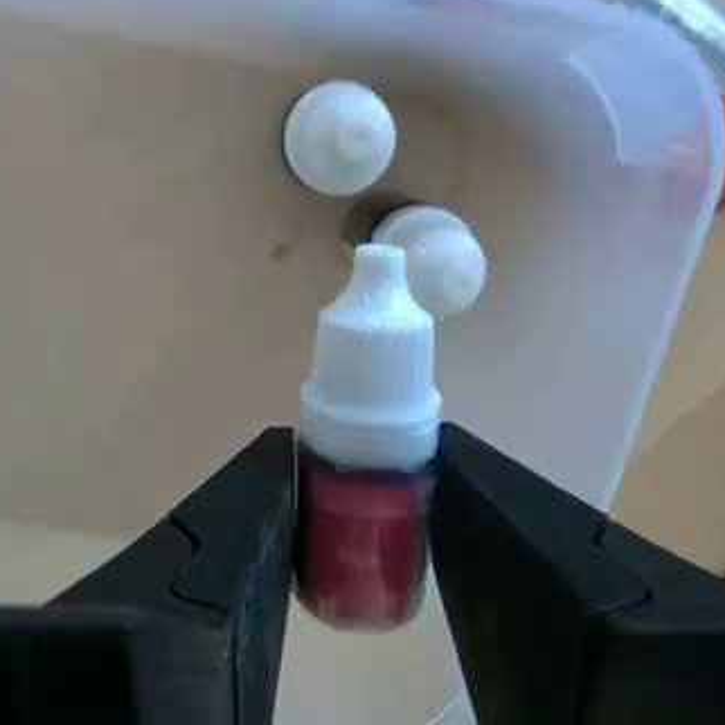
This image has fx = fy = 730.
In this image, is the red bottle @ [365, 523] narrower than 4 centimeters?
yes
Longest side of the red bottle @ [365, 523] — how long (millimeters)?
approximately 48 millimeters
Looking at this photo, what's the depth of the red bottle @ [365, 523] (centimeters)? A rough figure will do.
approximately 9 centimeters
